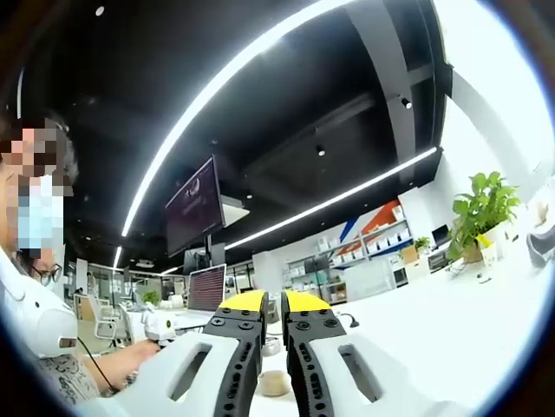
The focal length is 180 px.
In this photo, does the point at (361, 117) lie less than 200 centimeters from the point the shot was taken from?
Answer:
No
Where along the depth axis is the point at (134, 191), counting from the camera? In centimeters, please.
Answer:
About 301.1 centimeters.
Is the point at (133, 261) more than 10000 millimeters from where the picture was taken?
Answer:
No
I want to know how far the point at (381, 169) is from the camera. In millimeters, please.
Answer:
3957 millimeters.
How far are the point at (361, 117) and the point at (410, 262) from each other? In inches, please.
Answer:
Around 101.3 inches, point to point.
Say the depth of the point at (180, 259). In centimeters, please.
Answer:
Roughly 554.6 centimeters.
